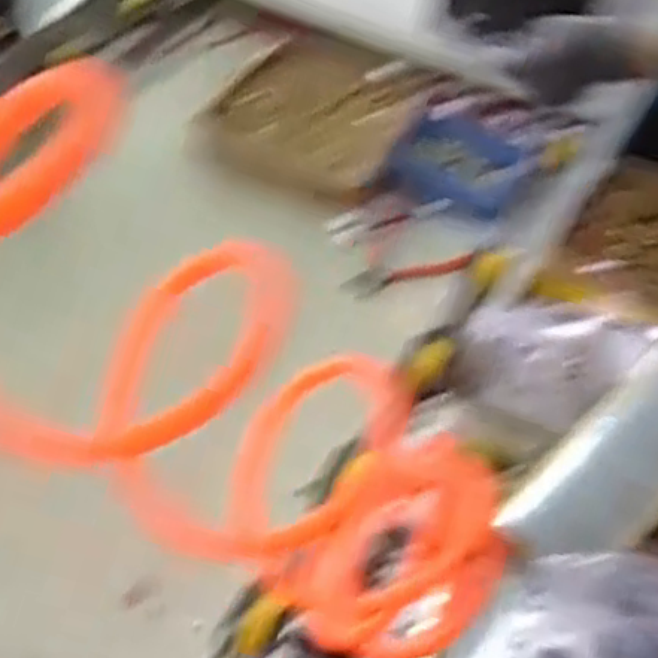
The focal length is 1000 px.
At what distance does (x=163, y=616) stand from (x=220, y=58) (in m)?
0.679

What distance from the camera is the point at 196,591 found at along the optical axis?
0.810m

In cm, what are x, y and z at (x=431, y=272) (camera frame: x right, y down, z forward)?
(10.5, -5.7, 101.6)

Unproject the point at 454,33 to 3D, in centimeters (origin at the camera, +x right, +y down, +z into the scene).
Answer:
(15.0, -34.8, 120.2)

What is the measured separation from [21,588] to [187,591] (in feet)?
0.411

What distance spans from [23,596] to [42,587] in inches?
0.60

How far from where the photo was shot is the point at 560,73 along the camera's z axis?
3.329ft

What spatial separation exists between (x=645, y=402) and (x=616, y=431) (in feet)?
0.110

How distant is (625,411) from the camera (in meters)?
0.783

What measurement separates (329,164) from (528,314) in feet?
1.267

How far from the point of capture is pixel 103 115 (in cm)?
109.5

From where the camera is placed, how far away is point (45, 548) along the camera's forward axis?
80.3cm

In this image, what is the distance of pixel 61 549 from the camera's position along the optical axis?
80.1 cm

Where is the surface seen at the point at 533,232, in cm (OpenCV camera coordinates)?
(19.9, -9.3, 96.6)

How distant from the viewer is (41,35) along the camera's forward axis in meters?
1.160

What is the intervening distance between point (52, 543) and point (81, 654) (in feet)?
0.298

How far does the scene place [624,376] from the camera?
2.633ft

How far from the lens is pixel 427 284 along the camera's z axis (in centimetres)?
100.7
